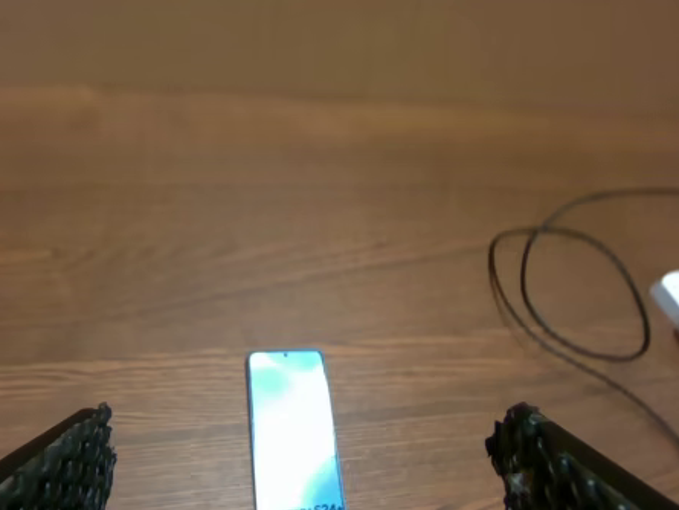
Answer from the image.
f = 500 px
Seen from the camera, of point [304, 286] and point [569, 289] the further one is point [569, 289].
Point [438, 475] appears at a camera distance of 18.5 inches.
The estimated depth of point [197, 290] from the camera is 19.6 inches.
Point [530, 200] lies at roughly 28.1 inches from the camera.
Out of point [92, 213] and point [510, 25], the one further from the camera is point [510, 25].
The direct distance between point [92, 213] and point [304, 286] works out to 9.6 inches.
